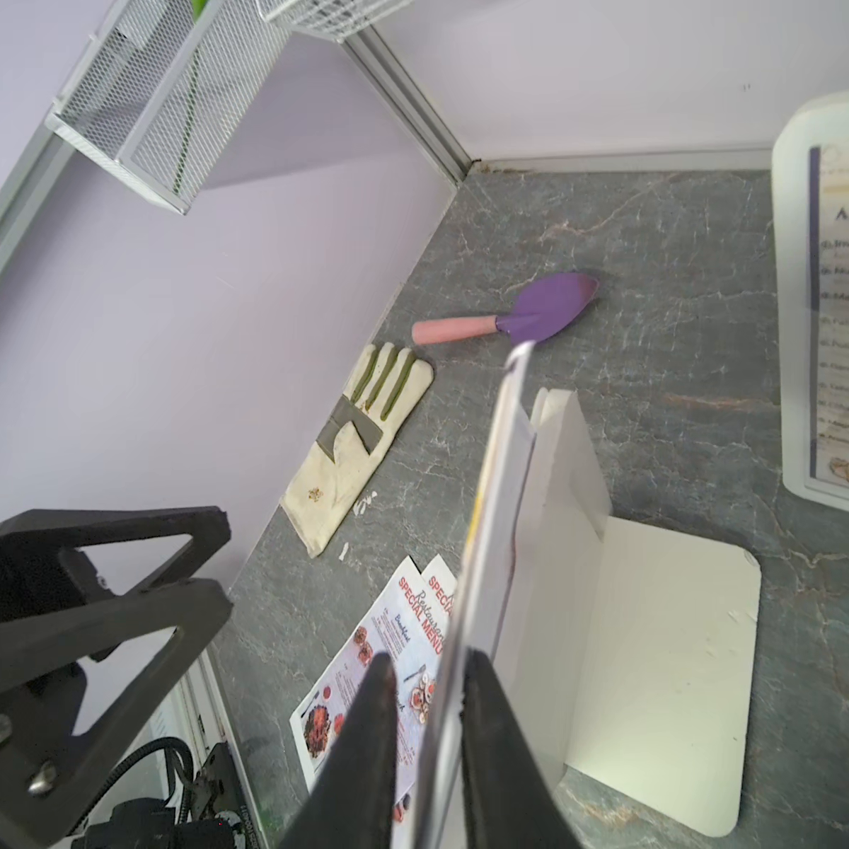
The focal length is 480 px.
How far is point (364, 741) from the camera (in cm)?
7.0
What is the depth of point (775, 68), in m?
0.34
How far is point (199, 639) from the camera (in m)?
0.18
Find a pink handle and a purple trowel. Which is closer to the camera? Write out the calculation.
Pink handle: at (446, 328), depth ≈ 52.7 cm
Purple trowel: at (555, 298), depth ≈ 46.7 cm
Comparison: 46.7 < 52.7
Answer: purple trowel
